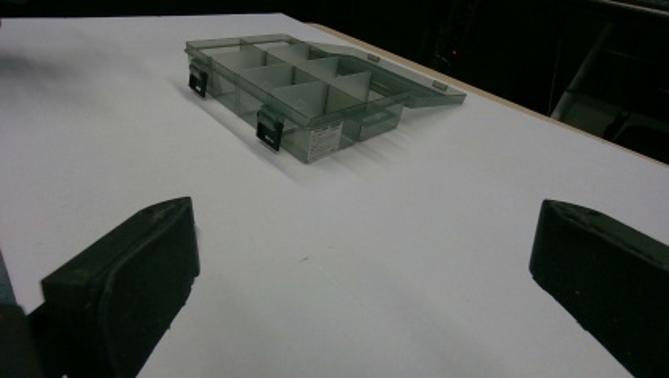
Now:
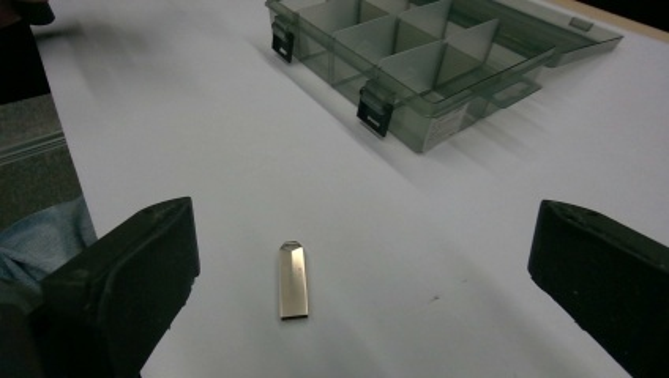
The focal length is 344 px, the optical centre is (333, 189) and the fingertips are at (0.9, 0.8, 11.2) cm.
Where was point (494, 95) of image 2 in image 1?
[363, 119]
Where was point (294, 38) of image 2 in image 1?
[207, 77]
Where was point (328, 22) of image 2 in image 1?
[237, 65]
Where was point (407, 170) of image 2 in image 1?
[295, 174]
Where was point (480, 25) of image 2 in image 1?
[356, 75]
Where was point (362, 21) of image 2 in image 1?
[264, 66]
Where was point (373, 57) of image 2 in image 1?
[267, 87]
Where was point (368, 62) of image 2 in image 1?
[264, 91]
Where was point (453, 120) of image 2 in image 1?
[332, 137]
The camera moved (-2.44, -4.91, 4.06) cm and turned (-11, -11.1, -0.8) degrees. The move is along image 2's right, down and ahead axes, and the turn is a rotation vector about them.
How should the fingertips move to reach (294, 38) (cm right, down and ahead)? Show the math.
Match in image 1: (207, 77)
Lens distortion: small
Without the rotation = (207, 77) rotated by (11, 11.1, 0.8) degrees = (273, 5)
Shift in y = 5 - 38 = -33 px
Pixels from centre = 5 - 189 = -184 px
Depth = (focal length * move down - pixels from centre * move ahead) / shift = (344 * (-4.91) - (-184) * 4.06) / (-33) = (-1689.04 - (-747.04)) / (-33) = -942 / (-33) = 28.5 cm
Right of the camera ~ -3.2 cm
Down from the camera ~ -12.7 cm
From the fingertips = (right, down, depth) - fingertips = (-3.2, -12.7, 28.5) - (0.9, 0.8, 11.2) = (-4.1, -13.5, 17.3) cm
Between the fingers? no
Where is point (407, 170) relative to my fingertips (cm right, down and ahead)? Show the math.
Match in image 1: (295, 174)
Lens distortion: small
Without the rotation = (295, 174) rotated by (11, 11.1, 0.8) degrees = (363, 106)
Shift in y = 106 - 170 = -64 px
Pixels from centre = 106 - 189 = -83 px
Depth = (focal length * move down - pixels from centre * move ahead) / shift = (344 * (-4.91) - (-83) * 4.06) / (-64) = (-1689.04 - (-336.98)) / (-64) = -1352.06 / (-64) = 21.1 cm
Right of the camera = (x - centre x) * depth / focal length = (407 - 333) * 21.1 / 344 = 4.5 cm
Down from the camera = (y - centre y) * depth / focal length = (170 - 189) * 21.1 / 344 = -1.2 cm
From the fingertips = (right, down, depth) - fingertips = (4.5, -1.2, 21.1) - (0.9, 0.8, 11.2) = (3.6, -2.0, 9.9) cm
Between the fingers? no
